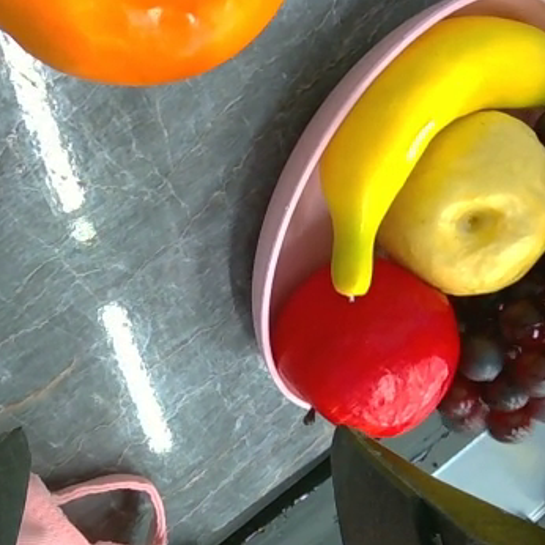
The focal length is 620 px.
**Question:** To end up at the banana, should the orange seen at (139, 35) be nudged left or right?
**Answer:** right

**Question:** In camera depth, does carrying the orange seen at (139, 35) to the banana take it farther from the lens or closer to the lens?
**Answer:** farther

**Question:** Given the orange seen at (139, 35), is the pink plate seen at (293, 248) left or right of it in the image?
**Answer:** right

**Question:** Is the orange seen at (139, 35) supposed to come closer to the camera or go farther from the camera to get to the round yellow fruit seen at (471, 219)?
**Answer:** farther

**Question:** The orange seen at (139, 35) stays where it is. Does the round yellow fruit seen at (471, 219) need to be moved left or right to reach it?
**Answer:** left

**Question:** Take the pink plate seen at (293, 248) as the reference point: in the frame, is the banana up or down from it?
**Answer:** up

